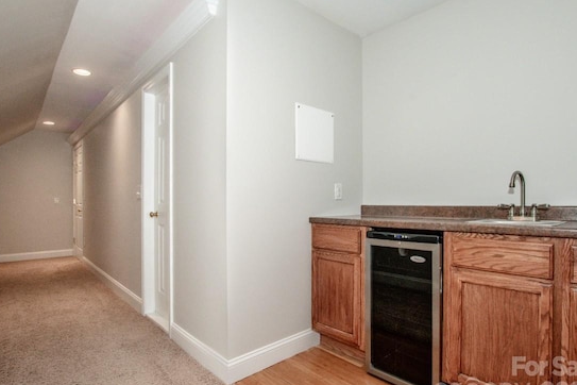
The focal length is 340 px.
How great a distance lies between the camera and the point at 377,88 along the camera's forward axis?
2890mm

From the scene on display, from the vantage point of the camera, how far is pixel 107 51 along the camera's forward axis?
288cm

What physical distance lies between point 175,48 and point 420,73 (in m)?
1.88

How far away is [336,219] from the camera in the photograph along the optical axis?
2.30m

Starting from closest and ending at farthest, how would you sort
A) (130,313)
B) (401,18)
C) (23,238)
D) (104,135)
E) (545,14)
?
(545,14) < (401,18) < (130,313) < (104,135) < (23,238)

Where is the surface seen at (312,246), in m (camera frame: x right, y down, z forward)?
(0.18, 0.39, 2.47)

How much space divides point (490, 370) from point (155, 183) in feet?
9.32

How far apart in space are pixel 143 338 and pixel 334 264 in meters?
1.62

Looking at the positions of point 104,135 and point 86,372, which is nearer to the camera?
point 86,372

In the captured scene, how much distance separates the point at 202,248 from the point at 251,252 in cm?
36

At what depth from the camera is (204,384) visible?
77.4 inches

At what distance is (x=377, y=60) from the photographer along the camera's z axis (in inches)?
114

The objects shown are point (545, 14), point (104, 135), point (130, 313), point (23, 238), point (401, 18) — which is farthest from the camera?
point (23, 238)

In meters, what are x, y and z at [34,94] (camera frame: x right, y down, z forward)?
(-2.95, -1.14, 3.85)

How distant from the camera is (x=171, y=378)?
6.69 ft

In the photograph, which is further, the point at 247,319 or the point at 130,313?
the point at 130,313

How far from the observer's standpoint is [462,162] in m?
2.43

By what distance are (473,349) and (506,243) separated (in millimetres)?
565

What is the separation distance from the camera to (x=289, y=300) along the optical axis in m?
2.35

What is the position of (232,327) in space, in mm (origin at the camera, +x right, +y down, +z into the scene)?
(-339, 806, 2020)

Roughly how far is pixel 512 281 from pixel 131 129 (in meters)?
3.45

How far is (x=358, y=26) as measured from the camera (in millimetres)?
2776

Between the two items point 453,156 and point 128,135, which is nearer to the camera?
point 453,156
